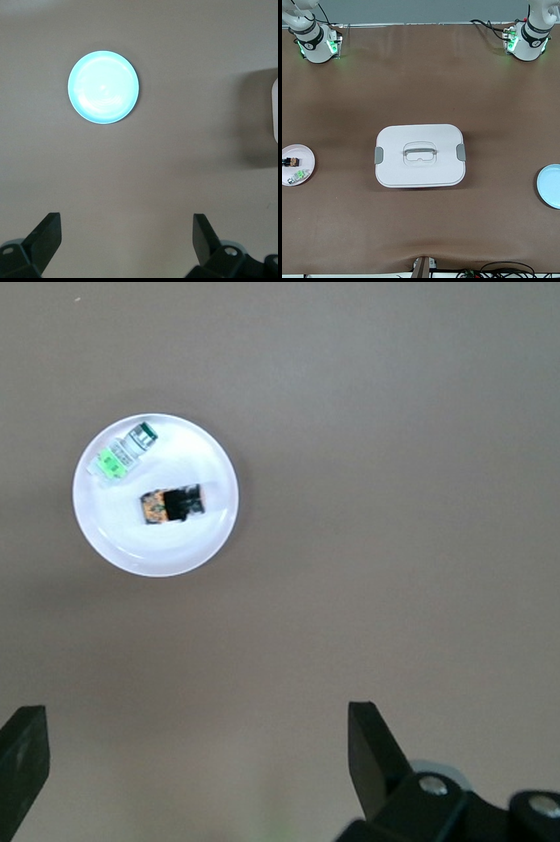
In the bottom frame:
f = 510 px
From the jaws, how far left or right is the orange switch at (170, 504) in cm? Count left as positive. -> +5
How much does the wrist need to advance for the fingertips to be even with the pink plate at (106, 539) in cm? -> 43
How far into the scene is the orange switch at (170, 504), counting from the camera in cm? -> 56
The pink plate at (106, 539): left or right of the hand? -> left
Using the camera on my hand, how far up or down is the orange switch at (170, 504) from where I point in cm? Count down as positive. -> -4
